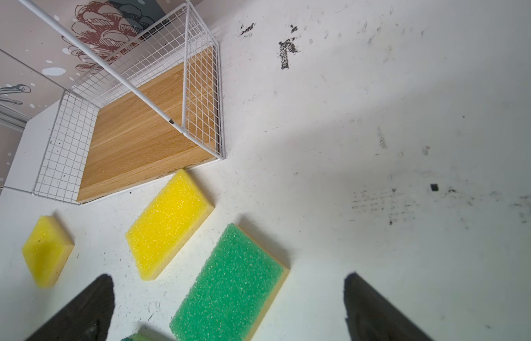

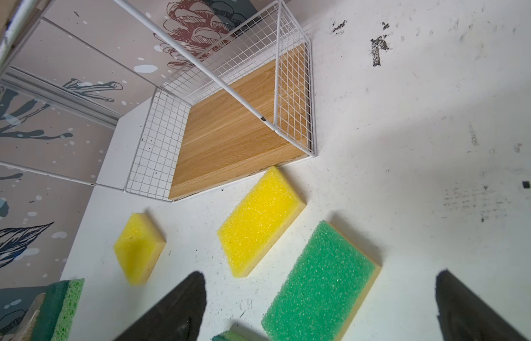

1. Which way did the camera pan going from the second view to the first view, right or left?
Right.
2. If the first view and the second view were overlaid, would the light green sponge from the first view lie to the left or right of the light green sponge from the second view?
Left.
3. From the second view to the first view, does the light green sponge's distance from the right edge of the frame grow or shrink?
Grow.
